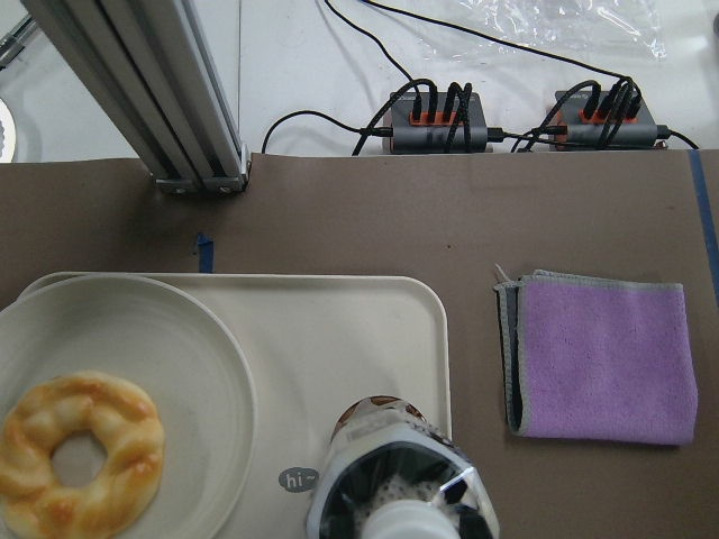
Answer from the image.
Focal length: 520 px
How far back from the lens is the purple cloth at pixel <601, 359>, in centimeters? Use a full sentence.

The depth of the purple cloth at pixel <601, 359> is 37.6 cm.

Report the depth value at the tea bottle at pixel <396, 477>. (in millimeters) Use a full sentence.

From the viewpoint of this photo, the tea bottle at pixel <396, 477> is 171 mm away.

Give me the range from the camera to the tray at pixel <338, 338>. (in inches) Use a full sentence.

The tray at pixel <338, 338> appears at a camera distance of 15.0 in.

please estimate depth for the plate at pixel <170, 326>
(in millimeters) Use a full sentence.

The distance between the lens and the plate at pixel <170, 326> is 364 mm.

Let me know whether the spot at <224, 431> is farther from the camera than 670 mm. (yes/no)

no

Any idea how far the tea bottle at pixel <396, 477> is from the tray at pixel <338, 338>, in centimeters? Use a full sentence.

A string stretched from the tea bottle at pixel <396, 477> to the tray at pixel <338, 338> would measure 21.2 cm.

